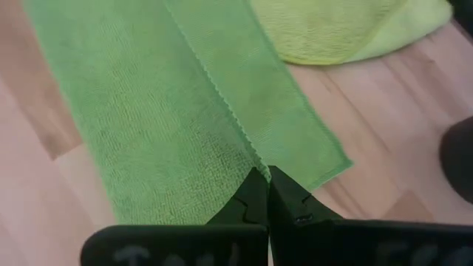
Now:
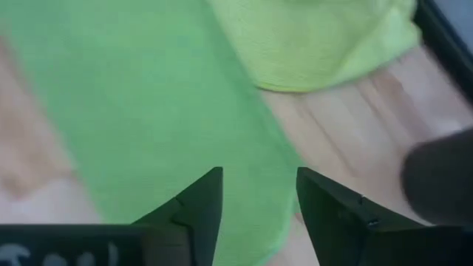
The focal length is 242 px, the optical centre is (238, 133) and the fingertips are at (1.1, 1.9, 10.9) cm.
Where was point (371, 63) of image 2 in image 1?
[400, 39]
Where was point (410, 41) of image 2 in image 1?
[442, 16]
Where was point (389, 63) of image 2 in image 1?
[419, 39]
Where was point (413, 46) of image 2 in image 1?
[444, 22]
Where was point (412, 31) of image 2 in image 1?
[444, 5]
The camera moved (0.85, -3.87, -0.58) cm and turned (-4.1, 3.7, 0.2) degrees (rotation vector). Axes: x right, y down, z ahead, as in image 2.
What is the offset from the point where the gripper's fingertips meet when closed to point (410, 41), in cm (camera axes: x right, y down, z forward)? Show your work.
In image 1: (442, 16)
Lens distortion: small
With the camera's turn undone = (442, 16) rotated by (4.1, -3.7, -0.2) degrees = (423, 0)
Parallax in y = 0 - 41 = -41 px
Pixels from centre = 0 - 133 = -133 px
Depth = (focal length * move down - pixels from centre * move ahead) / parallax = (242 * (-3.87) - (-133) * (-0.58)) / (-41) = (-936.54 - 77.14) / (-41) = -1013.68 / (-41) = 24.7 cm
Right of the camera: about 17.8 cm
Down from the camera: about -9.6 cm
From the fingertips = (right, down, depth) - fingertips = (17.8, -9.6, 24.7) - (1.1, 1.9, 10.9) = (16.7, -11.5, 13.8) cm
Is that point where the fingertips would close? no
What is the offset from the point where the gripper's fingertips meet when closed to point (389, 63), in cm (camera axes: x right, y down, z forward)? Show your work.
In image 1: (419, 39)
Lens distortion: small
With the camera's turn undone = (419, 39) rotated by (4.1, -3.7, -0.2) degrees = (400, 23)
Parallax in y = 23 - 63 = -40 px
Pixels from centre = 23 - 133 = -110 px
Depth = (focal length * move down - pixels from centre * move ahead) / parallax = (242 * (-3.87) - (-110) * (-0.58)) / (-40) = (-936.54 - 63.8) / (-40) = -1000.34 / (-40) = 25.0 cm
Right of the camera: about 15.8 cm
Down from the camera: about -7.4 cm
From the fingertips = (right, down, depth) - fingertips = (15.8, -7.4, 25.0) - (1.1, 1.9, 10.9) = (14.7, -9.3, 14.1) cm
Is that point where the fingertips would close? no
